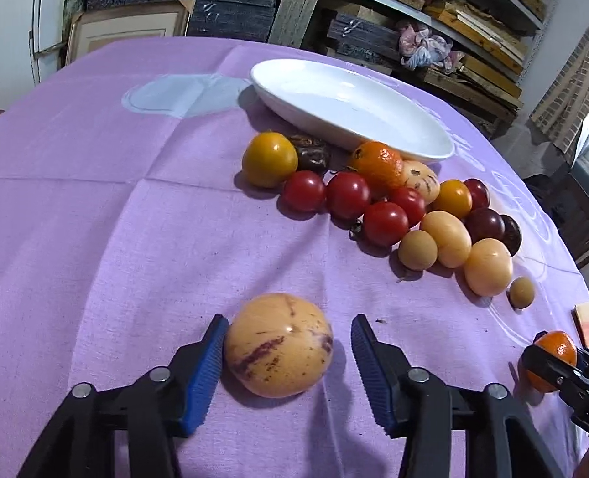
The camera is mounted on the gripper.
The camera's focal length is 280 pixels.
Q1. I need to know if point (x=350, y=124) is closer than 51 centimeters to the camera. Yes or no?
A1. Yes

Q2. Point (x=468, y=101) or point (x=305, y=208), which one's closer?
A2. Point (x=305, y=208) is closest.

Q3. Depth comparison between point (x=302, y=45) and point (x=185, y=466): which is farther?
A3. Farther: point (x=302, y=45)

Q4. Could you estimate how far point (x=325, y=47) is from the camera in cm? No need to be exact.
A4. Maybe 116 centimeters.

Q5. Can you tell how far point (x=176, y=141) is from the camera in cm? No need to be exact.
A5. It's 21 centimeters away.

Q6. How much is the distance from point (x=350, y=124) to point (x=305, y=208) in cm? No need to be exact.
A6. The distance is about 17 centimeters.

